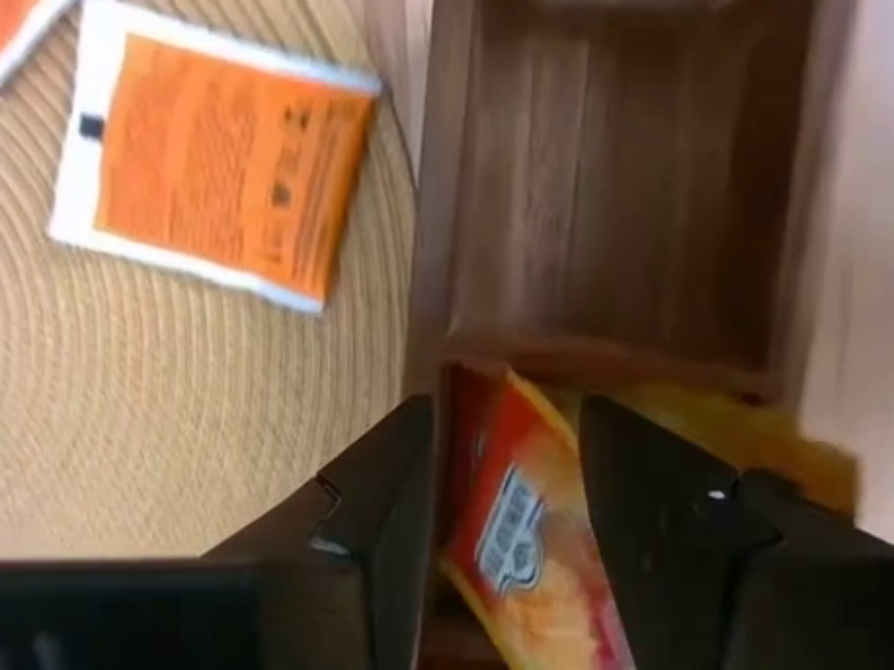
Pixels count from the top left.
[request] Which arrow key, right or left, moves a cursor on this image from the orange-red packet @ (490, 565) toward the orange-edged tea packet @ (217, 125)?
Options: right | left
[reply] left
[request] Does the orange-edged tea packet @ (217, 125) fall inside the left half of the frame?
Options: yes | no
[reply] yes
